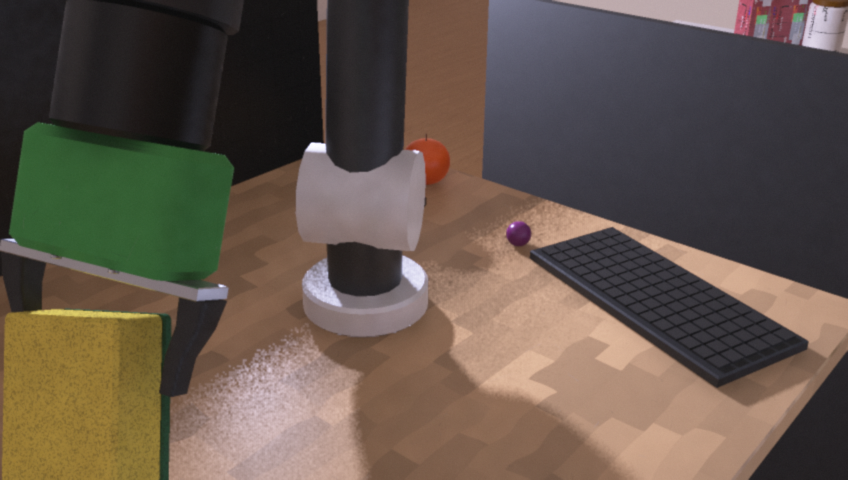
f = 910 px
Prompt: Kindly provide the distance between the keyboard at pixel 670,306 and the ball at pixel 518,233.
(a) 6 cm
(b) 22 cm
(c) 11 cm
Response: b

Prompt: what is distance of the surface at 442,118 to the camera
(a) 3265 cm
(b) 1635 cm
(c) 410 cm
(d) 819 cm
Response: c

Prompt: Is the surface at 630,106 more than 70 cm from where the picture was taken?
(a) Yes
(b) No
Response: a

Prompt: What is the distance between the camera and the ball at pixel 518,233?
(a) 65 cm
(b) 112 cm
(c) 22 cm
(d) 38 cm
Response: b

